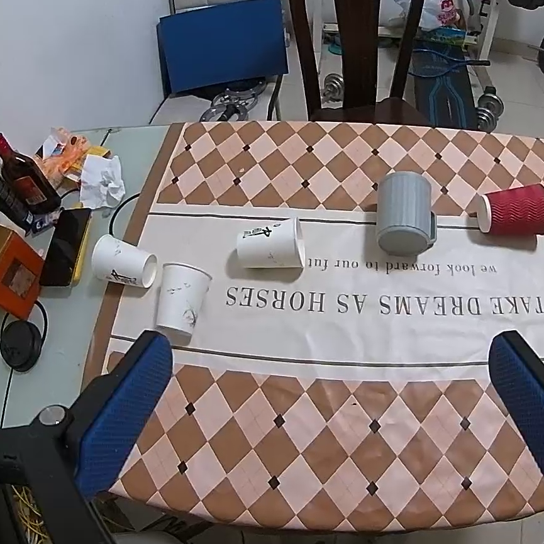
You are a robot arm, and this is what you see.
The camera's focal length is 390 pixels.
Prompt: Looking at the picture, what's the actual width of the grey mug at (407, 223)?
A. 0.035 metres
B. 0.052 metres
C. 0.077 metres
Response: C

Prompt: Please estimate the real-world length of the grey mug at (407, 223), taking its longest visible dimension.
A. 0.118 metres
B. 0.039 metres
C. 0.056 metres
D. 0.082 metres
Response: A

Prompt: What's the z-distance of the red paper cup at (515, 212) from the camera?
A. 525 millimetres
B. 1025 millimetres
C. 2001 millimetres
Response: A

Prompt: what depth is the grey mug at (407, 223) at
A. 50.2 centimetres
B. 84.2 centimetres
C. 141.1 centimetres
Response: A

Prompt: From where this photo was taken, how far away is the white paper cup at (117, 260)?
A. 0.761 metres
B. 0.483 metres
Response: B

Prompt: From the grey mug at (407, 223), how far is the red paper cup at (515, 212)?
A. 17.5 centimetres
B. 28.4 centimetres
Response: A

